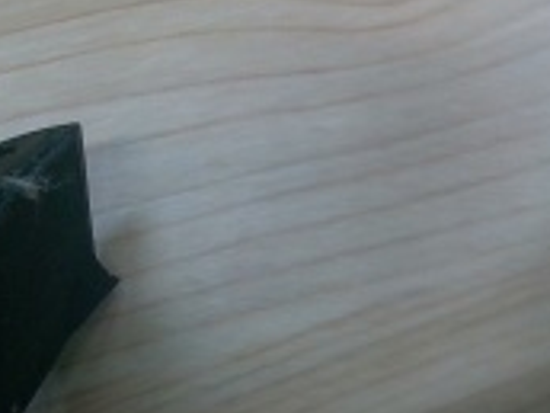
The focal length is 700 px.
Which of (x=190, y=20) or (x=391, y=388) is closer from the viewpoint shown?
(x=391, y=388)

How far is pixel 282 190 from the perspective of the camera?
0.107 meters

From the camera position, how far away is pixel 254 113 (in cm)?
11.2

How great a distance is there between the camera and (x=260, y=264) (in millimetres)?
103

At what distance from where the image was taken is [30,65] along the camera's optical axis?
0.386 feet

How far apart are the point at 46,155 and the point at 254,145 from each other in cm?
3.6

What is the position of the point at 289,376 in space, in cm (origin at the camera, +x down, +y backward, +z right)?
(2.3, -9.7, 0.2)

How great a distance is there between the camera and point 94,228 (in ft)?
0.350

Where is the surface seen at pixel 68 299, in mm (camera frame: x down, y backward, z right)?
(11, -87, -24)

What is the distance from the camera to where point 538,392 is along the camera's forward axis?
3.68 inches

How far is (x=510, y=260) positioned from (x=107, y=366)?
59 mm

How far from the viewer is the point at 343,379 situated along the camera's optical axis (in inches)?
3.79

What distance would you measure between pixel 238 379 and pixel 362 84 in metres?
0.050

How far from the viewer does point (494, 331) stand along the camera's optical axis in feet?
0.318

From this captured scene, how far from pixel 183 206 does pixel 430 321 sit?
0.040m

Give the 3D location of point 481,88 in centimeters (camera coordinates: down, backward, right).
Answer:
(-1.9, -11.0, 3.4)

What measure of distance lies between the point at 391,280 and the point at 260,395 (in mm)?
24

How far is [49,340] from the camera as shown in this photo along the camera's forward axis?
82 millimetres
